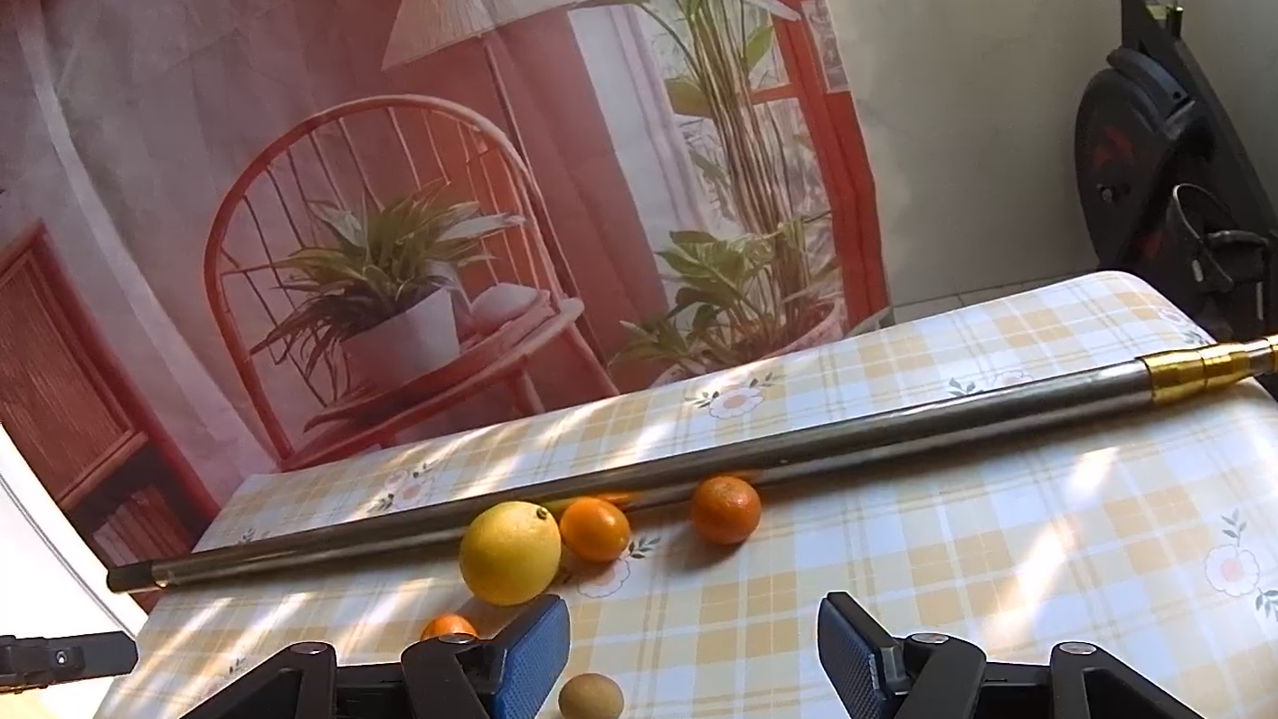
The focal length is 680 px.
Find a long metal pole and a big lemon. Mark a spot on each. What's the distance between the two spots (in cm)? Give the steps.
Long metal pole: at (1173, 376), depth ~ 31.3 cm
Big lemon: at (509, 552), depth ~ 34.3 cm
Gap across the image ~ 38.1 cm
Depth gap = 34.3 - 31.3 = 3.0 cm
Distance = sqrt(gap across the image**2 + depth gap**2) = sqrt(38.1**2 + 3.0**2) = 38.2 cm
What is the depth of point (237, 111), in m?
0.525
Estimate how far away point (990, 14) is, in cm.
103.7
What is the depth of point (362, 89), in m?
0.585
